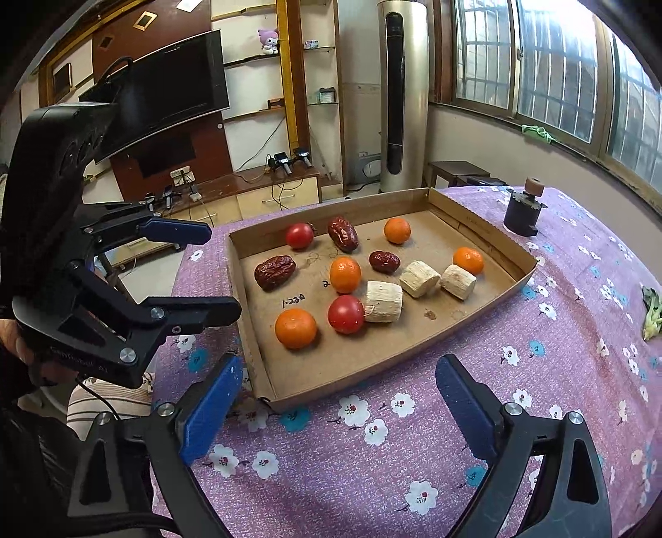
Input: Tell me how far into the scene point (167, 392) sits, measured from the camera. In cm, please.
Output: The depth is 16.9 centimeters.
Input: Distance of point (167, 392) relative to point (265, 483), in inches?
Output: ~4.5 inches
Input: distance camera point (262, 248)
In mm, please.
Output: Roughly 301 millimeters from the viewpoint.
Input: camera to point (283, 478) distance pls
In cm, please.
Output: It's roughly 12.9 centimeters from the lens.
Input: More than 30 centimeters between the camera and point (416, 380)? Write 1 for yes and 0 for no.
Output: 0
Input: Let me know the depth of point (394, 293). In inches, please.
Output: It's roughly 8.1 inches from the lens.
